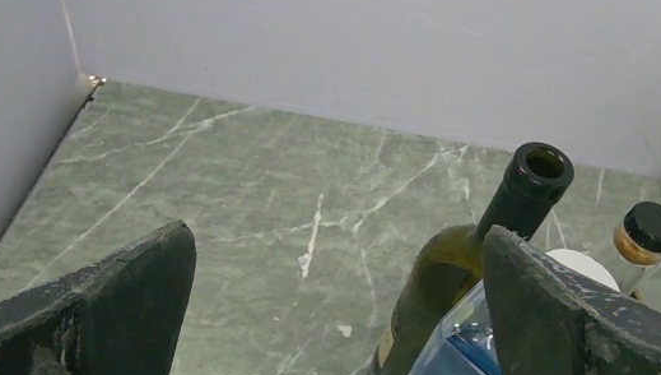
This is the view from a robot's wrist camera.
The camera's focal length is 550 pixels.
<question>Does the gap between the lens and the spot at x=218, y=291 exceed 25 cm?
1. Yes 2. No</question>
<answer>1</answer>
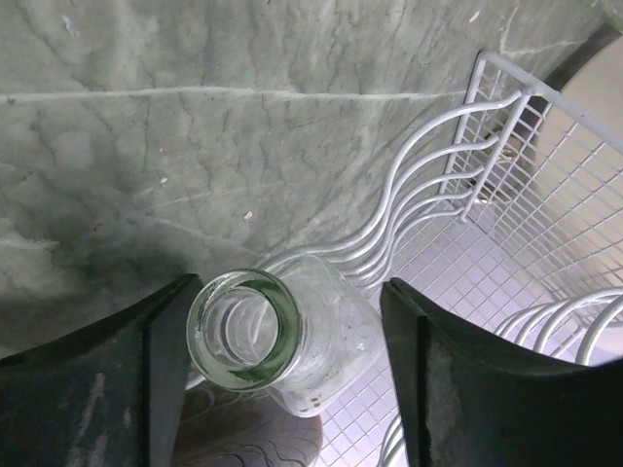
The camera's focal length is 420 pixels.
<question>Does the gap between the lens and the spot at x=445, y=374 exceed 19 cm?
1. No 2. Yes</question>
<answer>1</answer>
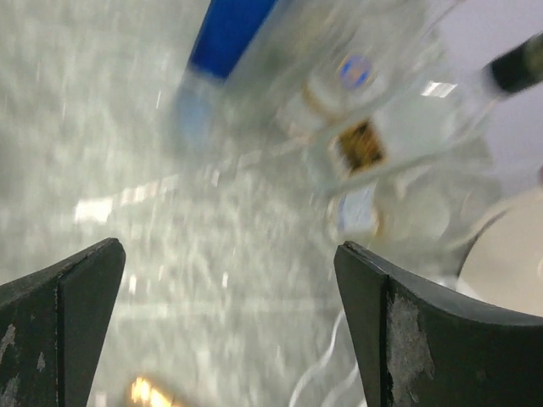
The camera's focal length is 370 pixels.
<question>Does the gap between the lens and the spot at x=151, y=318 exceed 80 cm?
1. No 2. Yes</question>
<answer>1</answer>
